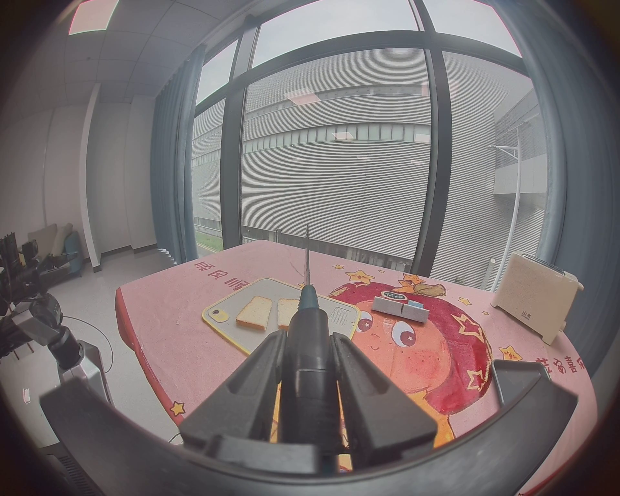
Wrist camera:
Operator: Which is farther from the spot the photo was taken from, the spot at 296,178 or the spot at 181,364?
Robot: spot at 296,178
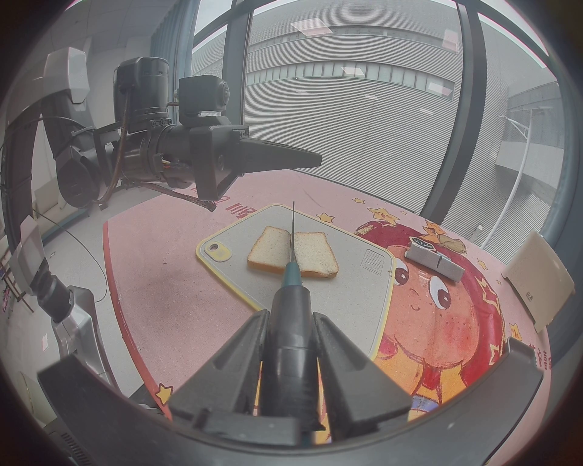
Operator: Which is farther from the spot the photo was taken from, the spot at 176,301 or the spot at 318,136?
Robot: spot at 318,136
